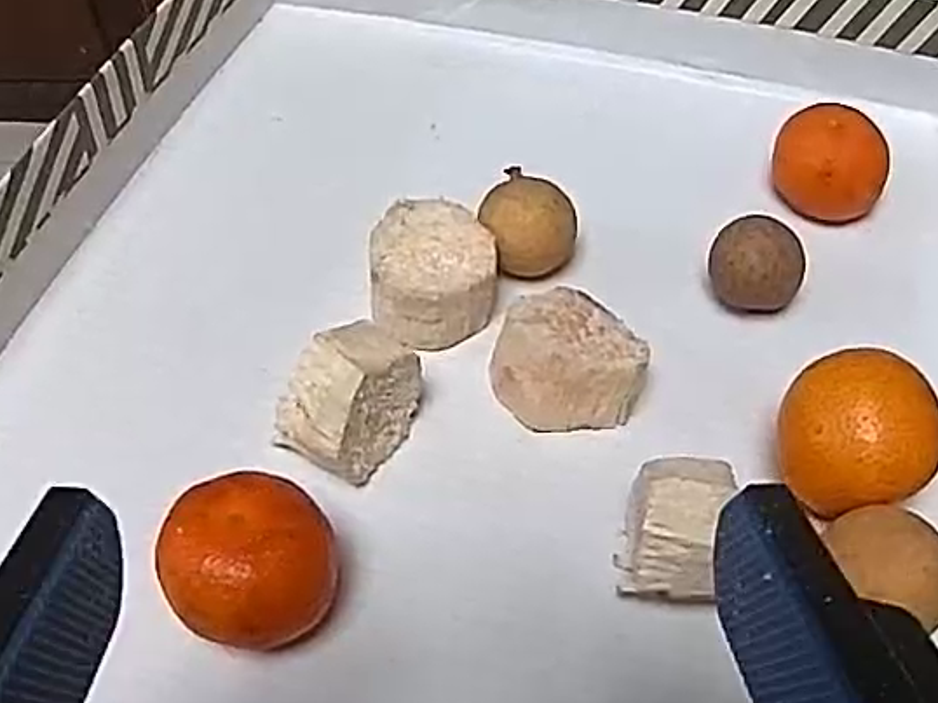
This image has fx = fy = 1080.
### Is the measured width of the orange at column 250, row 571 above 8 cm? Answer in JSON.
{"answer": false}

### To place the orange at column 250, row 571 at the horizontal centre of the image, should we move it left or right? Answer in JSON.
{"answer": "right"}

